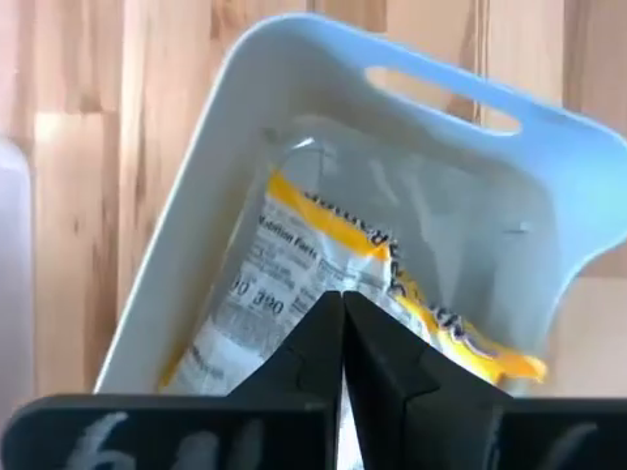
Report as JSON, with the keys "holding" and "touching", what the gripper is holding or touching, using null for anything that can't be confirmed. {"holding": null, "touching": null}
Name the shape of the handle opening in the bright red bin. The bin is light blue, not red; its opening is an elongated slot.
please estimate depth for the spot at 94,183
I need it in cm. 20.7 cm
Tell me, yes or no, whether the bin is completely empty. No, there is a white and yellow package inside it.
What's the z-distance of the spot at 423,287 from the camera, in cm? 20.5 cm
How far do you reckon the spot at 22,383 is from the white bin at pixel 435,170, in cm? 22.9 cm
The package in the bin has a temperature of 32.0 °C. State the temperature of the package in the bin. 32.0 °C
